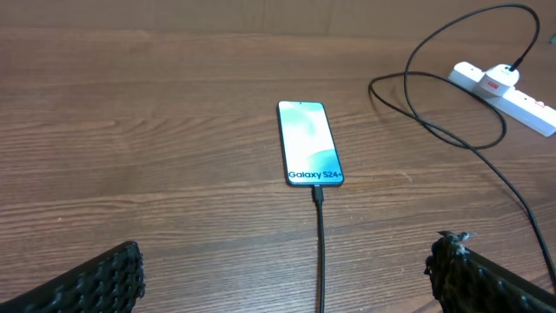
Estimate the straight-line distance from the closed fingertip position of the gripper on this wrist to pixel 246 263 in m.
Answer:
0.21

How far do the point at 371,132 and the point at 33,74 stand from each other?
1.722 ft

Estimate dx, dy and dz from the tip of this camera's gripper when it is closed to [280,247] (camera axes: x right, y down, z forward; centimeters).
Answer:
(0.3, 6.4, 21.0)

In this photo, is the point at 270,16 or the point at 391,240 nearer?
the point at 391,240

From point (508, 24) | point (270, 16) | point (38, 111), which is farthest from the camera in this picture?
point (508, 24)

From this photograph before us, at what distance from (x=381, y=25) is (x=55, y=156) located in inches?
26.26

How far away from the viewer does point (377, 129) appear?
0.45 meters

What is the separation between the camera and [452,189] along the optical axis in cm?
39.3

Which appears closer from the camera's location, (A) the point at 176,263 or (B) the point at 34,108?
(A) the point at 176,263

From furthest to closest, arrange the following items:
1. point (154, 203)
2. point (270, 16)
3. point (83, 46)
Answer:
point (270, 16) > point (83, 46) > point (154, 203)

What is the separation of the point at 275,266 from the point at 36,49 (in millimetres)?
523

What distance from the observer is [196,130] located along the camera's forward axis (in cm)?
39.6

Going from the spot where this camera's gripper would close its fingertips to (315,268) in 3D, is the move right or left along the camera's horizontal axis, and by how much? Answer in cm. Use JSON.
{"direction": "right", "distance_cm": 4.0}

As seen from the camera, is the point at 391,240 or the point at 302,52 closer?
the point at 391,240

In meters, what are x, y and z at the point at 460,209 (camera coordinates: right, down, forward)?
(0.243, 0.070, 0.373)

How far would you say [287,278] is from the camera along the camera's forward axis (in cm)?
28.6

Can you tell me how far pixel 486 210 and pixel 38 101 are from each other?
2.082 feet

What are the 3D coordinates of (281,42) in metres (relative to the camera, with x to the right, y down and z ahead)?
(0.007, -0.239, 0.587)

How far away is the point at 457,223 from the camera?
0.36 meters

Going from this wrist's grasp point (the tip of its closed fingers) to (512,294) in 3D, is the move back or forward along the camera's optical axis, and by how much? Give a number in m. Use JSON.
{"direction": "back", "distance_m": 0.031}

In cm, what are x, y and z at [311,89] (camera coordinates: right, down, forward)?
(5.8, -11.7, 49.4)

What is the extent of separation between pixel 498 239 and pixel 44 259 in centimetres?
50.5

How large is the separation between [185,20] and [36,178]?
0.39 meters

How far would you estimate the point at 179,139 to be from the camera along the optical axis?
38.2 cm

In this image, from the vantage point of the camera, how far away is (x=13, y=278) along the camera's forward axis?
0.827ft

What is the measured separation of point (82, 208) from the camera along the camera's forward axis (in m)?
0.30

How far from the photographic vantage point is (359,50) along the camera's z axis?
60.8 centimetres
